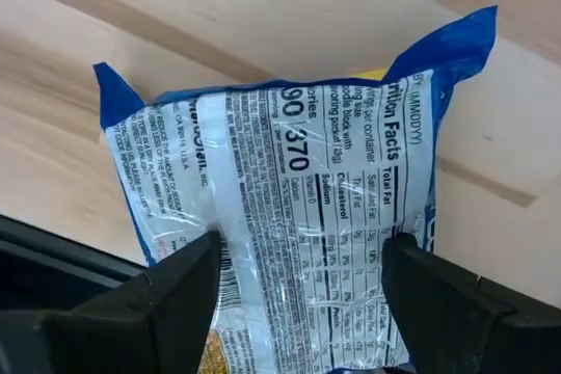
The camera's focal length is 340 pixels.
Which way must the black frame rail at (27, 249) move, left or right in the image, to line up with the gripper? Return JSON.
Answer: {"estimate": "right"}
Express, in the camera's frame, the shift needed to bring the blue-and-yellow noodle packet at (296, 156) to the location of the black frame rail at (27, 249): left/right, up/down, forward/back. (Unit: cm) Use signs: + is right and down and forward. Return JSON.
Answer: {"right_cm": -11.8, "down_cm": 3.6, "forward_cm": 6.6}
